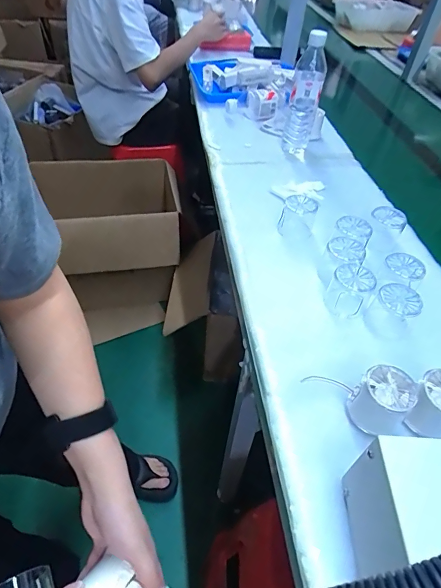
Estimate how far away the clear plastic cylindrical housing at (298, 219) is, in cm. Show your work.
Edges: (304, 195), (291, 238)
True size ≈ 7.8 cm
Apparent size = √((304 − 291)² + (238 − 195)²) = 45 px
Focal length ≈ 380 px
Distance = focal length × true size / apparent size = 380 × 7.8 / 45 = 65.9 cm
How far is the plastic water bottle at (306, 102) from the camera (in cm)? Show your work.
Edges: (321, 29), (290, 153)
True size ≈ 26.8 cm
Apparent size = √((321 − 290)² + (153 − 29)²) = 128 px
Distance = focal length × true size / apparent size = 380 × 26.8 / 128 = 79.6 cm
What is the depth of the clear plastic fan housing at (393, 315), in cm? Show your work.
Edges: (407, 285), (378, 337)
True size ≈ 8.1 cm
Apparent size = √((407 − 378)² + (337 − 285)²) = 60 px
Distance = focal length × true size / apparent size = 380 × 8.1 / 60 = 51.3 cm
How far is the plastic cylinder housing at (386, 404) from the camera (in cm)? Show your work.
Edges: (402, 370), (360, 430)
True size ≈ 7.8 cm
Apparent size = √((402 − 360)² + (430 − 370)²) = 73 px
Distance = focal length × true size / apparent size = 380 × 7.8 / 73 = 40.6 cm
